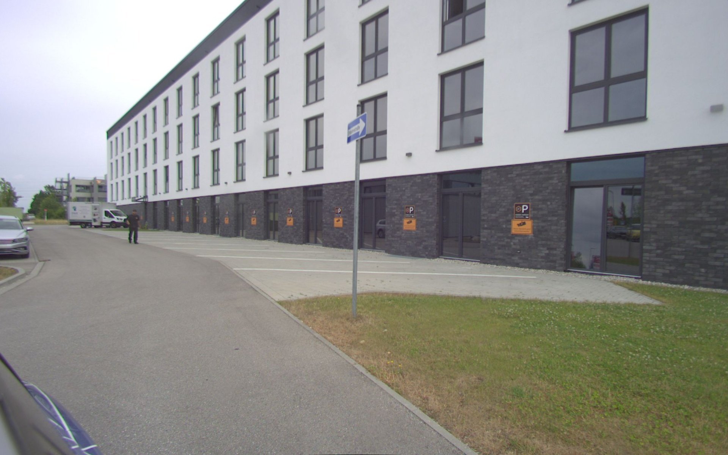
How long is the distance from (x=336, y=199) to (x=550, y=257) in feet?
30.5

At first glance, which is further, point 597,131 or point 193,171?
point 193,171

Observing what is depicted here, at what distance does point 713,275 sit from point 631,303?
3.10 metres

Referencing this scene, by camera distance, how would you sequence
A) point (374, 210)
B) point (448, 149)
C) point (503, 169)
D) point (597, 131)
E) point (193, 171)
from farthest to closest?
point (193, 171)
point (374, 210)
point (448, 149)
point (503, 169)
point (597, 131)

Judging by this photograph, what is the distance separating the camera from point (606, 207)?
365 inches

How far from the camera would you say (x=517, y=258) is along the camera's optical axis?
10790mm

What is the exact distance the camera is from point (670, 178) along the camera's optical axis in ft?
27.2

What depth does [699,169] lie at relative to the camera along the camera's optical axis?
311 inches

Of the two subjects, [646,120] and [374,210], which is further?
[374,210]

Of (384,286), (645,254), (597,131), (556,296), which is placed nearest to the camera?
(556,296)

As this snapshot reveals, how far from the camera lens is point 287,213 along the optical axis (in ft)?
65.5

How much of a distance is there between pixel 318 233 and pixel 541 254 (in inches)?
424

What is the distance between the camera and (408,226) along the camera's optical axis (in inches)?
543

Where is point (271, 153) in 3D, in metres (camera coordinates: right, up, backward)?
(-4.95, 4.01, -21.60)

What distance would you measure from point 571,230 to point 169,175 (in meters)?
34.9

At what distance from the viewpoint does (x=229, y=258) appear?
14.2 metres

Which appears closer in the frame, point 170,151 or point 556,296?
point 556,296

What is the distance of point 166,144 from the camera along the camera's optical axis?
36814 mm

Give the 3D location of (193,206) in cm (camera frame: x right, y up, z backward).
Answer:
(-1356, 160, -3120)

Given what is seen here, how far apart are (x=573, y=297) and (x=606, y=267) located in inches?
132

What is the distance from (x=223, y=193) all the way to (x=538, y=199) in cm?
2144

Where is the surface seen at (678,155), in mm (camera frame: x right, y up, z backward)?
(6905, 1479, -8153)

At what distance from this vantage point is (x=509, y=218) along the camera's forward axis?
10.9 meters
